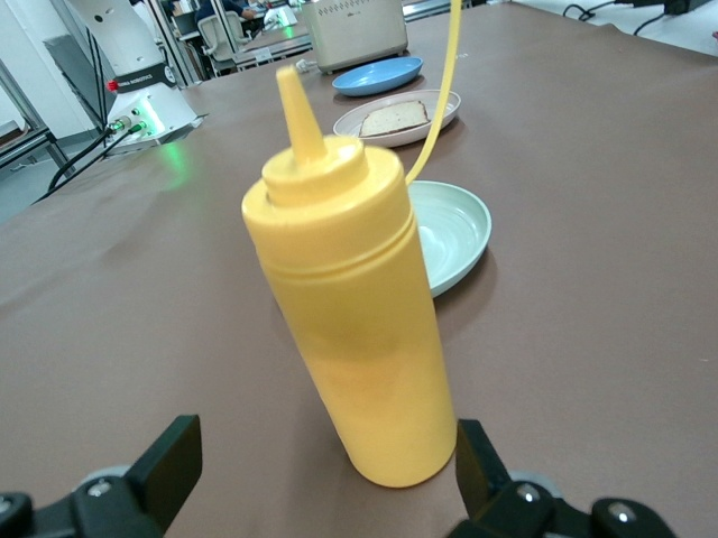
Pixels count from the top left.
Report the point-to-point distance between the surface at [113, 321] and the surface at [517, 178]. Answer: ~441 millimeters
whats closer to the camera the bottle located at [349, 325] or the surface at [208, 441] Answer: the bottle located at [349, 325]
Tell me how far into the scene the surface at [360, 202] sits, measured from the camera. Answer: ~138 millimeters
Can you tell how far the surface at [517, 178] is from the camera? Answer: ~464 millimeters
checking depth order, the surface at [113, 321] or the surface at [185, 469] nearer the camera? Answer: the surface at [185, 469]
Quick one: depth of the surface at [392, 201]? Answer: ~144 millimeters
